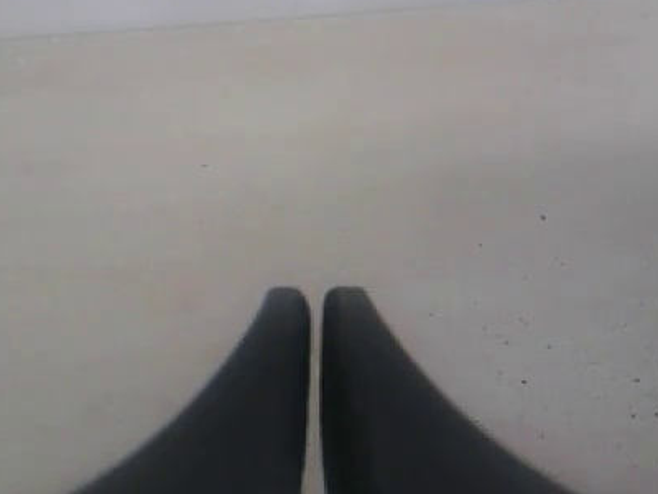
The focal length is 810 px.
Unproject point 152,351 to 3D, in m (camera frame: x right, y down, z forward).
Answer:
(-0.081, 0.048, 0.379)

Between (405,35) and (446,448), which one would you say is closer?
(446,448)

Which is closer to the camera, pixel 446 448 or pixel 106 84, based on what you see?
pixel 446 448

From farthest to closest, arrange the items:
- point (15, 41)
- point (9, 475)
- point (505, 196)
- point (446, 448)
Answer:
point (15, 41) → point (505, 196) → point (9, 475) → point (446, 448)

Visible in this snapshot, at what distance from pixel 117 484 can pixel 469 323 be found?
0.333 metres

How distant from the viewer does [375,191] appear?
18.84 inches

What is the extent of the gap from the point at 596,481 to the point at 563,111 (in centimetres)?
29.9

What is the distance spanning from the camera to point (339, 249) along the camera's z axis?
0.436 meters

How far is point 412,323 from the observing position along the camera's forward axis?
391 mm

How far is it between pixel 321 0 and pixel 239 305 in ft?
1.199

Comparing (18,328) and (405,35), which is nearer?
(18,328)

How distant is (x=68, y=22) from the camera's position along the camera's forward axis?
646 millimetres

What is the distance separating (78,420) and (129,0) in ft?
1.326

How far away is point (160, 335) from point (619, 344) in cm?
21.2

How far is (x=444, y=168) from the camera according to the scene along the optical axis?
0.497 meters

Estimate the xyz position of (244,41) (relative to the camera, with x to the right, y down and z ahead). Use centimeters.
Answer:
(-7.0, -16.8, 65.2)

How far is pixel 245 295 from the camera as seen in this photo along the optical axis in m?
0.408

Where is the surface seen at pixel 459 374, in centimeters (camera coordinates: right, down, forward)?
(5.8, 5.6, 36.6)

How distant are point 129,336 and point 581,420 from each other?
0.670ft

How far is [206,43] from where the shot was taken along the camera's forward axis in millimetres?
650

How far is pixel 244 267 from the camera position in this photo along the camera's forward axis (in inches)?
16.73

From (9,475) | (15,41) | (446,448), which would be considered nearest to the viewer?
(446,448)

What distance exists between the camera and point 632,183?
1.580 feet
